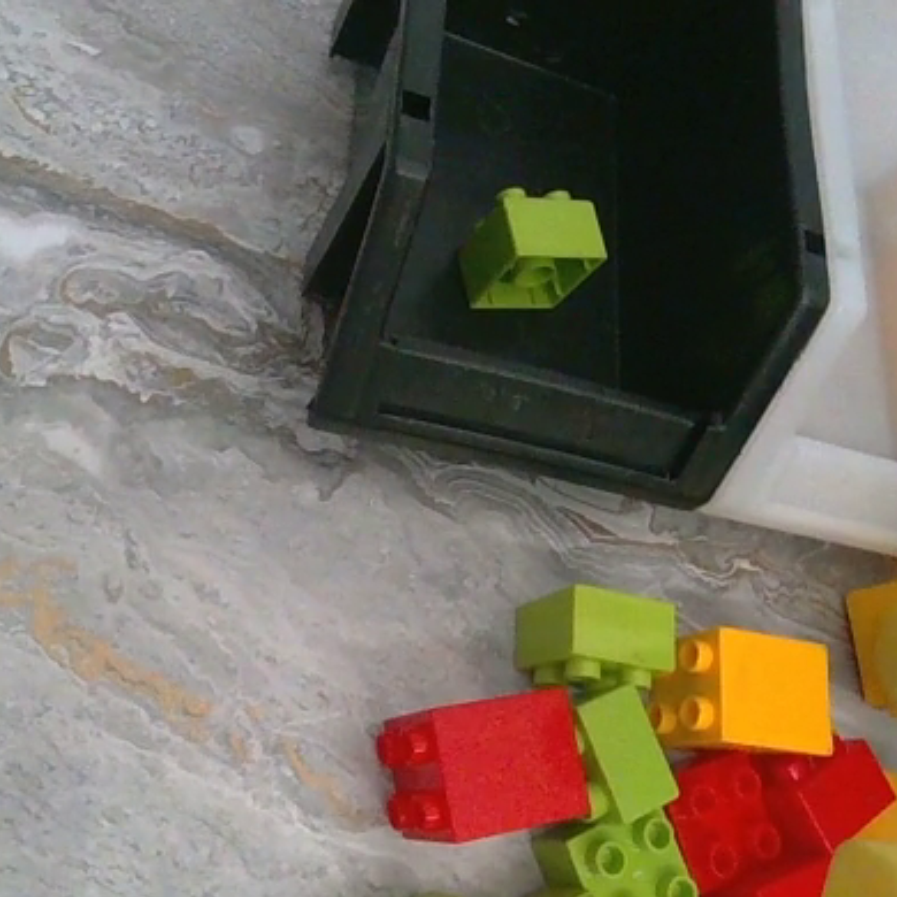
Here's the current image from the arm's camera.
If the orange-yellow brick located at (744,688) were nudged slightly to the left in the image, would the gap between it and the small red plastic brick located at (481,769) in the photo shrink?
Yes
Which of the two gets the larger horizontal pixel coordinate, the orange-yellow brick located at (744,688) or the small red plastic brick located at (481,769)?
The orange-yellow brick
